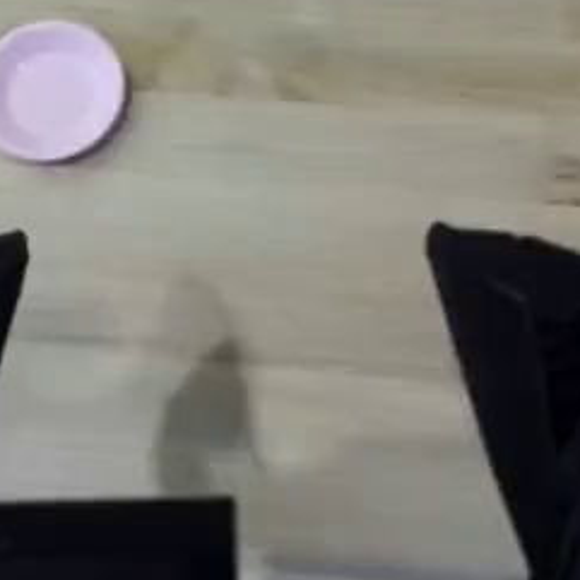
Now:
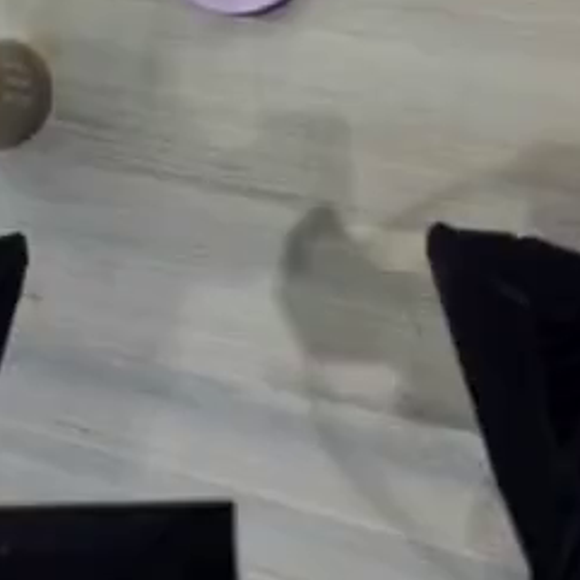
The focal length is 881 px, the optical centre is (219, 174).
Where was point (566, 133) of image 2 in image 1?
[375, 251]
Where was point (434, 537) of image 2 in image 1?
out of view
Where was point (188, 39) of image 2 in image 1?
[0, 191]
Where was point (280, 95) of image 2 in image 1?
[96, 238]
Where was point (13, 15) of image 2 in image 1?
out of view
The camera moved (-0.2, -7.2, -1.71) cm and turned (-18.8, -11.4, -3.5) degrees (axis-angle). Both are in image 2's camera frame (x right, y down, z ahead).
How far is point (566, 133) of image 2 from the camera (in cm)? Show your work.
In image 1: (375, 251)
Lens distortion: small
Corrected for the turn = (375, 251) rotated by (18.8, 11.4, 3.5) degrees = (577, -31)
Disparity in y = -31 - 133 = -164 px
Pixels from centre = -31 - 174 = -205 px
Depth = (focal length × move down - pixels from centre × move ahead) / disparity = (881 × (-7.2) - (-205) × (-1.71)) / (-164) = (-6343.2 - 350.55) / (-164) = -6693.75 / (-164) = 40.8 cm
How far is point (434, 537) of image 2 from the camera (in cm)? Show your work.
In image 1: out of view, so can't triangulate
Estimated depth ≈ 42.0 cm
